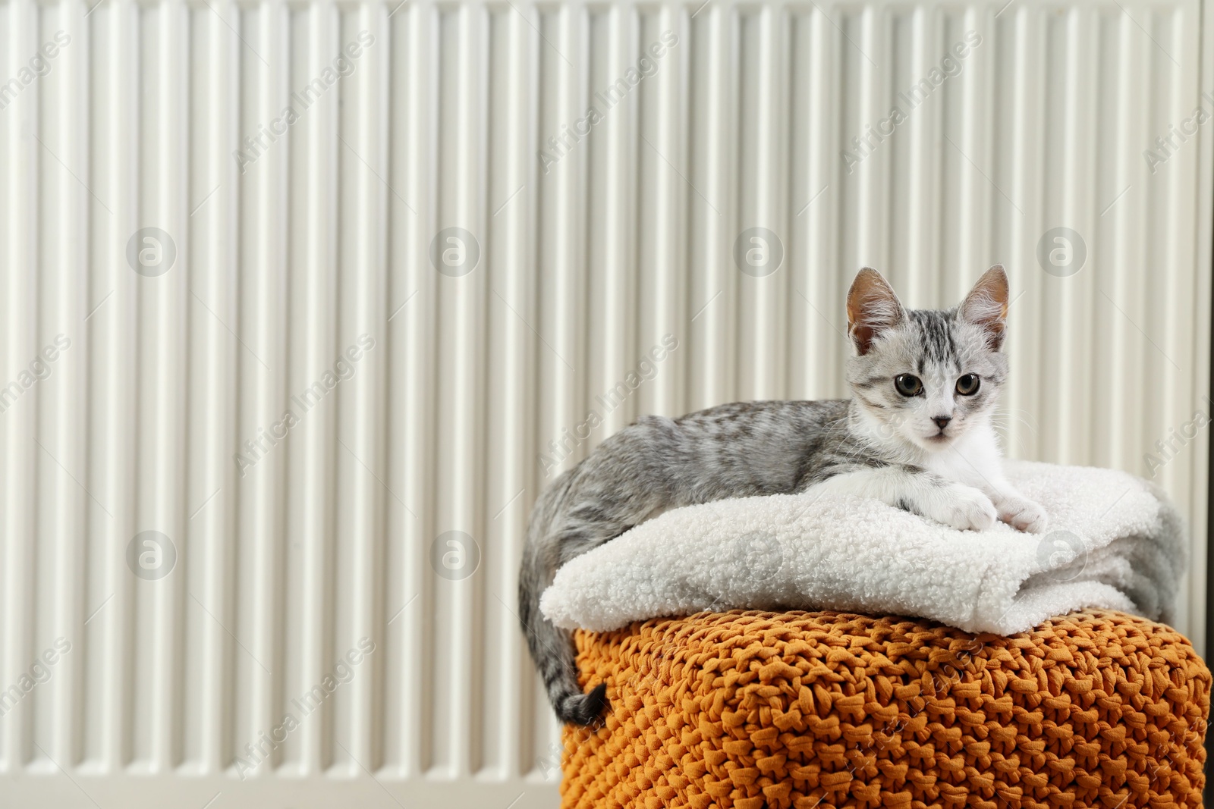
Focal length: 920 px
Work out how far the folded blanket located at (890, 558) is from the surface at (1055, 142). No need to be exact. Answer: 543 mm
If I'm looking through this camera, how far away is the folded blanket located at (890, 558)? No need to be exact. Answer: 430 mm
need distance the gray and white kitten located at (799, 451) to the surface at (313, 567)
No need to be exact. Answer: 449 mm
Give the depth of the gray and white kitten located at (799, 451) relative to the camera. No need to be exact. Answer: 579 mm
Is the surface at (656, 293) at less than 2000 mm from the camera? Answer: yes
